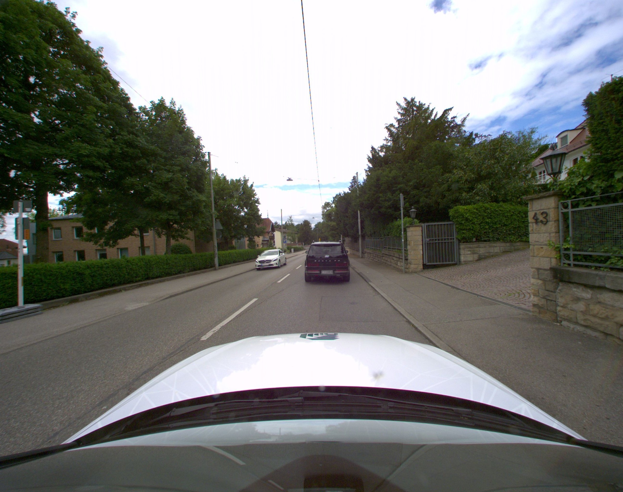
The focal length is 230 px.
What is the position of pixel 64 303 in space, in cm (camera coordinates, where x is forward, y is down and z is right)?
(763, 188, -824)

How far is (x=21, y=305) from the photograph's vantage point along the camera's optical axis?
687 centimetres

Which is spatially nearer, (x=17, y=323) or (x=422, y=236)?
(x=17, y=323)

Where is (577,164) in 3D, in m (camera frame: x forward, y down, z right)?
(3.31, -1.12, 3.72)

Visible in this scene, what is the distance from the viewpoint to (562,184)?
364 centimetres

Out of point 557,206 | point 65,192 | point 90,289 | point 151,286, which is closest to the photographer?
point 557,206

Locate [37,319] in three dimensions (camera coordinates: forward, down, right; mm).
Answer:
(6077, 1924, -7264)

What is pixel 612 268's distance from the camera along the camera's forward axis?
3.08m

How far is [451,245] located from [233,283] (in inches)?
385

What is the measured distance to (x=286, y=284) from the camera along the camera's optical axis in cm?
913

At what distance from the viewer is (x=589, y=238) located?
3.42 meters

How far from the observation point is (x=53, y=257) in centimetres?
3003

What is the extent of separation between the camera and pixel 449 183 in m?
11.8

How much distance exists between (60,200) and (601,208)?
26.8 m

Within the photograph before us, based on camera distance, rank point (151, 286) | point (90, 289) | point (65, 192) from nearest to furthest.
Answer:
point (90, 289) → point (151, 286) → point (65, 192)

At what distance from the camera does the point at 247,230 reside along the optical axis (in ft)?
106

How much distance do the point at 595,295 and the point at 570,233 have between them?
98 centimetres

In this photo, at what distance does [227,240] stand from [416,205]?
24.3 metres

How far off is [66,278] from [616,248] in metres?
13.3

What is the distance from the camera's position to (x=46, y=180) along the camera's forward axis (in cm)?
1011

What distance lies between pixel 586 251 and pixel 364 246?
2016 cm

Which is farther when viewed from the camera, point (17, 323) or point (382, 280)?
point (382, 280)

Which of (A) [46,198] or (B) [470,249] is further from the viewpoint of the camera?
(A) [46,198]
